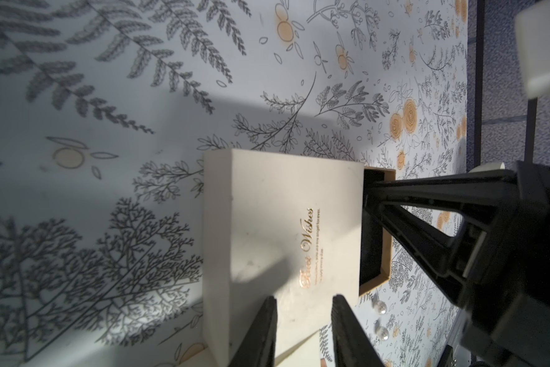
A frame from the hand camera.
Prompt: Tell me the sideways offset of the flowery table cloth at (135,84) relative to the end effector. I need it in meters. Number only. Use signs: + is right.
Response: -0.069

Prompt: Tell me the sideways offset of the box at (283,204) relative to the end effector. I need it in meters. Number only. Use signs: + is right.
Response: -0.008

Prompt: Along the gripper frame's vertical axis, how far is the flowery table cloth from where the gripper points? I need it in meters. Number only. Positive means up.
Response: 0.084

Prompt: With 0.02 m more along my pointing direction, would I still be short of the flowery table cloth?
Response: yep

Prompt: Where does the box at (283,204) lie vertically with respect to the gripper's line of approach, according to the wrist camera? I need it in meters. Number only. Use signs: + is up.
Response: 0.036

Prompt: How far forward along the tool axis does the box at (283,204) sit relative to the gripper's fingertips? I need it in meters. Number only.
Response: 0.022

